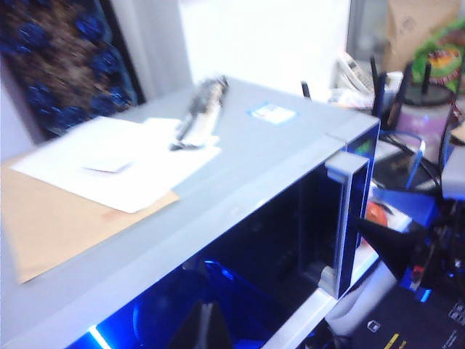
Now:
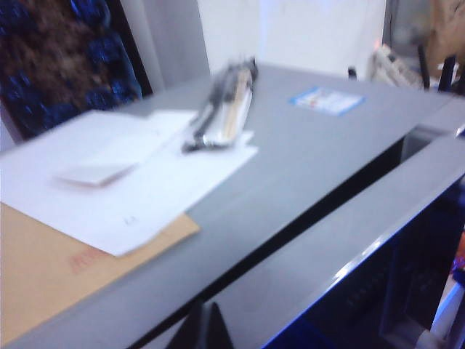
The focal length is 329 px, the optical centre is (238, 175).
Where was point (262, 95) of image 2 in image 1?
[229, 107]
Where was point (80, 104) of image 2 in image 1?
[85, 107]
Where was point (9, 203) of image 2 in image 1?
[54, 183]
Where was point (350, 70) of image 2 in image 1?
[303, 84]
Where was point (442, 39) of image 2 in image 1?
[395, 51]
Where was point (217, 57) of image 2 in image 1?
[198, 69]
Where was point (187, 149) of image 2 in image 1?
[173, 148]
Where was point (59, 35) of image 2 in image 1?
[69, 51]
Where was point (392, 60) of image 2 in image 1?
[352, 67]
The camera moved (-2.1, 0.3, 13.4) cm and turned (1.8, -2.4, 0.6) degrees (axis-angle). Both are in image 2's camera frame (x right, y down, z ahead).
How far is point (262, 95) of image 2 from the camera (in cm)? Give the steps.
Match in image 1: (229, 107)
Lens distortion: small
With the camera's turn undone = (229, 107) rotated by (-1.8, 2.4, -0.6) degrees = (242, 118)
Parallax in y = 118 − 95 = 23 px
Pixels from centre = 118 − 175 = -57 px
Depth = (focal length × move down − pixels from centre × move ahead) ÷ parallax = (329 × 0.3 − (-57) × 13.4) ÷ 23 = (98.7 − (-763.8)) ÷ 23 = 862.5 ÷ 23 = 37.5 cm
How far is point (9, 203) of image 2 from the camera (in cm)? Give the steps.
Match in image 1: (54, 183)
Lens distortion: small
With the camera's turn undone = (54, 183) rotated by (-1.8, 2.4, -0.6) degrees = (72, 195)
Parallax in x = 72 − 9 = 63 px
Pixels from centre = 72 − 238 = -166 px
Depth = (focal length × move right − pixels from centre × move ahead) ÷ parallax = (329 × (-2.1) − (-166) × 13.4) ÷ 63 = (-690.9 − (-2224.4)) ÷ 63 = 1533.5 ÷ 63 = 24.3 cm
